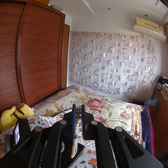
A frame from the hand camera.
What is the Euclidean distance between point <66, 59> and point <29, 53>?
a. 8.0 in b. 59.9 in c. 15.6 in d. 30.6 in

b. 59.9 in

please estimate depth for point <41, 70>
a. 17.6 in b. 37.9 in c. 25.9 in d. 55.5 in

b. 37.9 in

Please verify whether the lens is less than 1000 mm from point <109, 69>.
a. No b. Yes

a. No

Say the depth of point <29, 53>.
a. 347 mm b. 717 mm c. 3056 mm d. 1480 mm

b. 717 mm

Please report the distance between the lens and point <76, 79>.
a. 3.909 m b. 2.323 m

b. 2.323 m

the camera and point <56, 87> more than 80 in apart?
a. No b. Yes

a. No

